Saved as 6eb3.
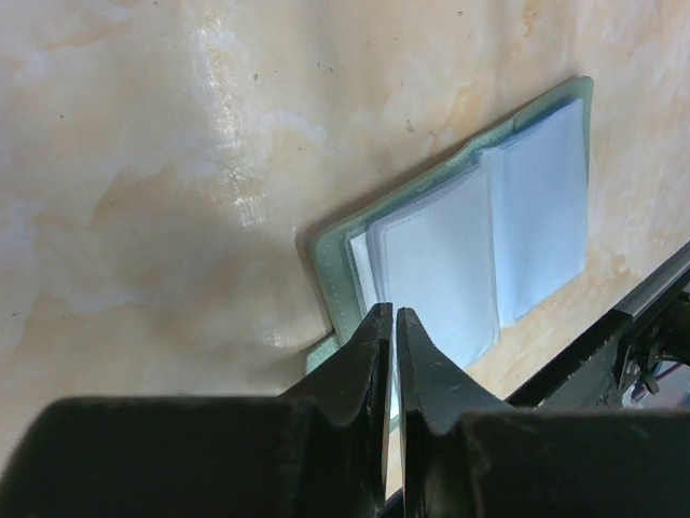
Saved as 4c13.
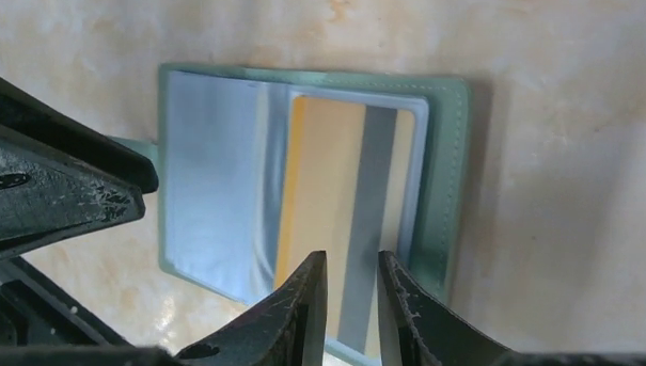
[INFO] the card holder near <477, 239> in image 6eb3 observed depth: 18.4 cm
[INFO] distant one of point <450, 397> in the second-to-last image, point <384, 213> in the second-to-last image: Point <384, 213> in the second-to-last image
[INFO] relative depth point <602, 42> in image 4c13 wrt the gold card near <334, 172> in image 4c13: -4.7 cm
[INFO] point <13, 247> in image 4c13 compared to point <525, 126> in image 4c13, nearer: Point <525, 126> in image 4c13
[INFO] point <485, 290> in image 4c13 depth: 14.8 cm
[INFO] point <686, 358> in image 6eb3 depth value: 40.6 cm
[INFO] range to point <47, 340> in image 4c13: 35.2 cm
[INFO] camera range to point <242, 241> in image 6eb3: 13.2 cm
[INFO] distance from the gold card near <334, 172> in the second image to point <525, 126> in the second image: 6.6 cm
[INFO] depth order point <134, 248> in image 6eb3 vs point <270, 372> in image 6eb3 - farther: Point <270, 372> in image 6eb3
